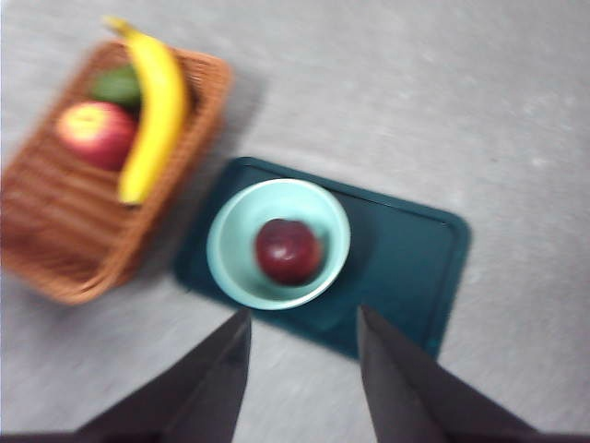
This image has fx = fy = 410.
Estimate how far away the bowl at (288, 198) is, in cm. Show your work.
Physical size ~ 11.9 cm
Edges: (278, 179), (278, 308)
Size in pixels = 308 - 179 = 129 px
Distance from the camera = focal length * physical size / size in pixels = 410 * 11.9 / 129 = 37.8 cm
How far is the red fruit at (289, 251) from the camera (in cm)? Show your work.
Physical size ~ 5.9 cm
Edges: (255, 251), (322, 251)
Size in pixels = 322 - 255 = 67 px
Distance from the camera = focal length * physical size / size in pixels = 410 * 5.9 / 67 = 36.1 cm
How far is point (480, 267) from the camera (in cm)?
37.6
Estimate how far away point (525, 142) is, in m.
0.422
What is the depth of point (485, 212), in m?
0.397
